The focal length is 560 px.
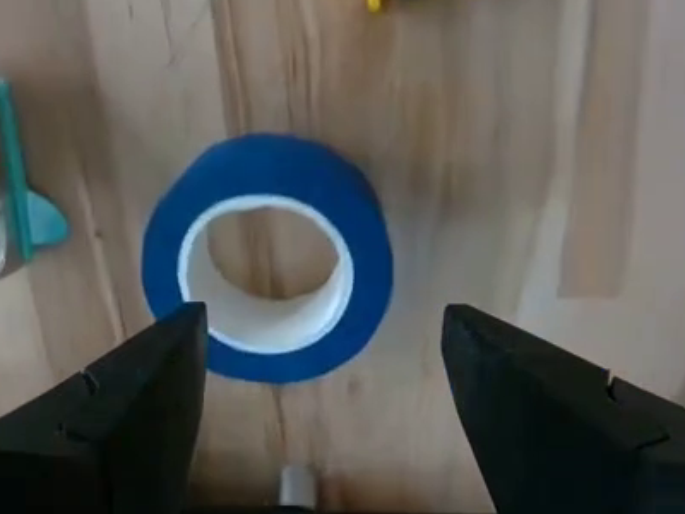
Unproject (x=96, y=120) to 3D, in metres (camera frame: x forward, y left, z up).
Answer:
(0.142, 0.066, 0.037)

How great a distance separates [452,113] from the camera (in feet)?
0.475

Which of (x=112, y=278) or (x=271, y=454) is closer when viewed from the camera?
(x=112, y=278)

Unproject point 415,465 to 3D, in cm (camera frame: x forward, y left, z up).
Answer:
(18.9, -2.3, -6.9)

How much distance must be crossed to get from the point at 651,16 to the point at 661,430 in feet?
0.366

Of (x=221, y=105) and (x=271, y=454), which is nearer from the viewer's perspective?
(x=221, y=105)

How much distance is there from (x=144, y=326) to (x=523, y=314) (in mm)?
113

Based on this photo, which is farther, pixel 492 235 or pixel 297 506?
pixel 297 506

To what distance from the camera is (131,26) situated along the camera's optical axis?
5.24 inches

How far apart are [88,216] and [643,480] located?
0.143m

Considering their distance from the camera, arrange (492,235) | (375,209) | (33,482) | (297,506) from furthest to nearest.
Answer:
1. (297,506)
2. (492,235)
3. (375,209)
4. (33,482)

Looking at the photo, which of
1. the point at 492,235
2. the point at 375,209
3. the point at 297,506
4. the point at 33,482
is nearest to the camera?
the point at 33,482

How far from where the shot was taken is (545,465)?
0.077 m

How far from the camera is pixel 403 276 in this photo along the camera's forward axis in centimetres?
16.2

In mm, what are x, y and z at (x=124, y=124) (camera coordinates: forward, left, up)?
(143, 59, 36)

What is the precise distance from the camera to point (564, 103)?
5.71 inches

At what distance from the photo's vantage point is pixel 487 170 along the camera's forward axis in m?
0.151

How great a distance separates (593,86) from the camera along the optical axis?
14.4cm

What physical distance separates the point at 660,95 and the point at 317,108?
0.277 feet

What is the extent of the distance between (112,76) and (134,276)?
0.190 feet

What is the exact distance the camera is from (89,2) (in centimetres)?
13.1

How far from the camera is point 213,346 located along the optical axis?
13.8 centimetres

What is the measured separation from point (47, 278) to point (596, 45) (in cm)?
16.3
